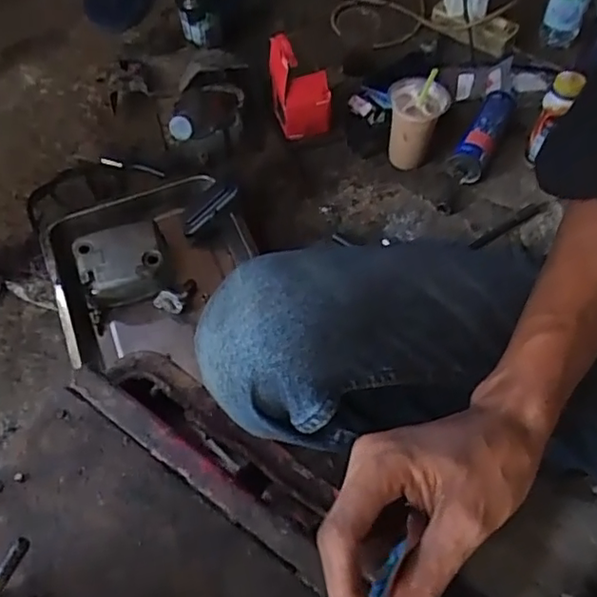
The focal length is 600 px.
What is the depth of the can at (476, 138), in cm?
90.0
